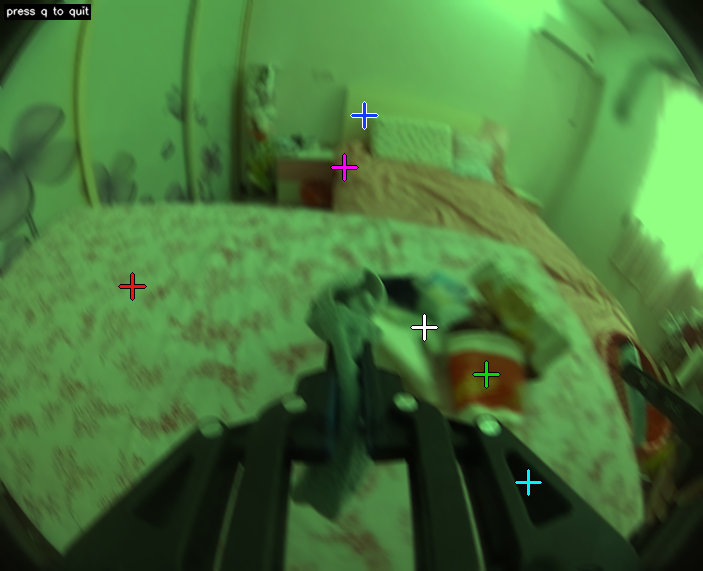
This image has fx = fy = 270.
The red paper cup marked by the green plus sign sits 20.4 centimetres from the camera.
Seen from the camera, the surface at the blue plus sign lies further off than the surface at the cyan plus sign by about 176.8 centimetres.
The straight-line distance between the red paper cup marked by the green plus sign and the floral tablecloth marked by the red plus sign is 41.3 centimetres.
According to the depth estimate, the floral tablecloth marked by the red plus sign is 26.7 centimetres from the camera.
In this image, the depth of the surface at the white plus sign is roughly 23.3 centimetres.
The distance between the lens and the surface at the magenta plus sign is 155.8 centimetres.
